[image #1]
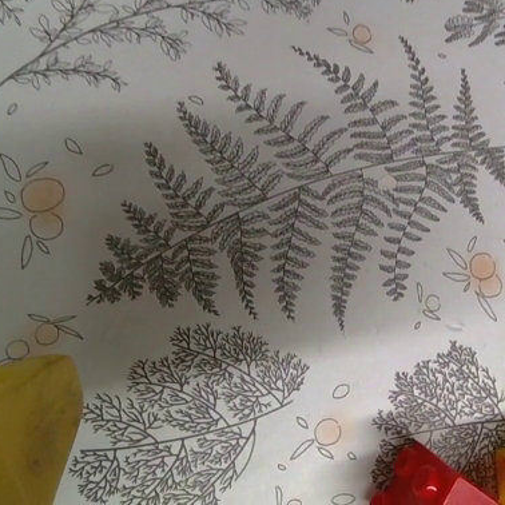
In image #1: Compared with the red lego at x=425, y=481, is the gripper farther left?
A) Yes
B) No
A
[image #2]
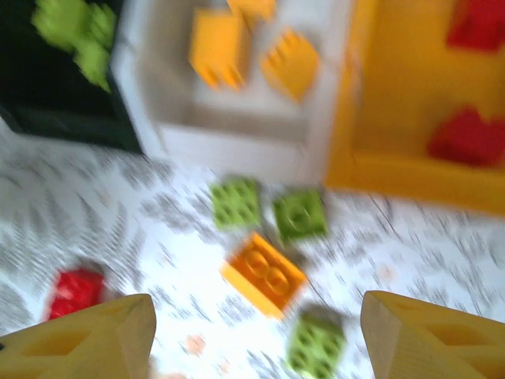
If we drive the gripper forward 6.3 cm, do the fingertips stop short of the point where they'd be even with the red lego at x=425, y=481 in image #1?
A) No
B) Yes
A
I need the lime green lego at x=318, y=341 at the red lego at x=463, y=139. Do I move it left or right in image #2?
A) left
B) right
B
